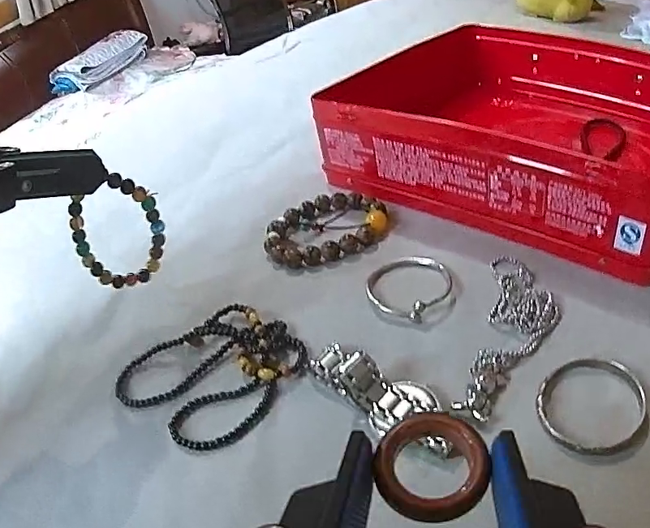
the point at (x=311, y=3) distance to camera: 98.2 inches
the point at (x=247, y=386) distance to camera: 9.2 inches
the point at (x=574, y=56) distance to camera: 15.2 inches
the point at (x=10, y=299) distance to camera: 14.1 inches
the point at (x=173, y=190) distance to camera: 16.5 inches
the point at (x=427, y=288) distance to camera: 10.3 inches
